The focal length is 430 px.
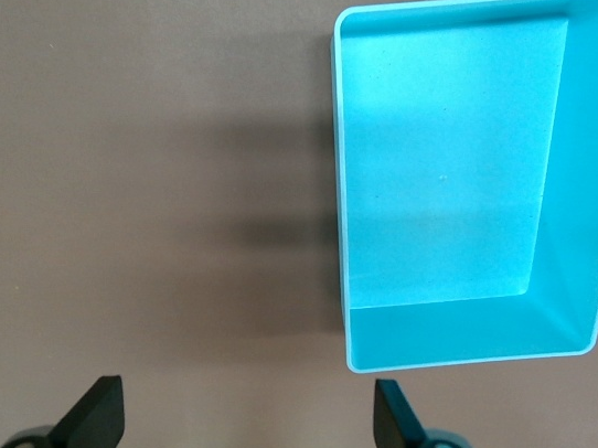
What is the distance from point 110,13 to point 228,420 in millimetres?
492

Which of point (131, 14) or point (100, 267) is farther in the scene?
point (100, 267)

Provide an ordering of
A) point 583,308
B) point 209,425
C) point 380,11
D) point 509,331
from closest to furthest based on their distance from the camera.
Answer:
point 380,11, point 583,308, point 509,331, point 209,425

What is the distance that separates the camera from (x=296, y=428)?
0.568 m

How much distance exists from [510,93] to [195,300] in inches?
15.61

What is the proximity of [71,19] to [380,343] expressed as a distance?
16.97 inches

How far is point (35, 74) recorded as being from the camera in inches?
15.55

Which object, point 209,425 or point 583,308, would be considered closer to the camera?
point 583,308

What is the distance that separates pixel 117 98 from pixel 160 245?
157mm

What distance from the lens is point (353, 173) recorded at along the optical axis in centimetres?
44.6

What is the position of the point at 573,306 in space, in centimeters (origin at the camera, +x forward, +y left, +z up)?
(43.5, -27.5, -8.3)

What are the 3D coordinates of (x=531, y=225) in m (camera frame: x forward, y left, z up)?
(0.479, -0.255, -0.002)

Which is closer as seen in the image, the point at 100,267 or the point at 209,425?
the point at 100,267

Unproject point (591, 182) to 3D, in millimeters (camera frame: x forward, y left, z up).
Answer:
(397, -266, 37)

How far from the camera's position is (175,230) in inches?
18.02

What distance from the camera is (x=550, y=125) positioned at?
1.444 ft

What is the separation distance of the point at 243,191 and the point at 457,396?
15.36 inches

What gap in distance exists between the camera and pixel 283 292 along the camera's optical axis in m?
0.492

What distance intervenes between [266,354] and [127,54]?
36.5 centimetres

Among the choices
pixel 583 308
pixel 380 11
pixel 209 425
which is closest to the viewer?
pixel 380 11

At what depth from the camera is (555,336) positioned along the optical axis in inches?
17.34

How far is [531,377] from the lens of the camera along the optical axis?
1.826ft

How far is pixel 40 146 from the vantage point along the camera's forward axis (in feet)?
1.372
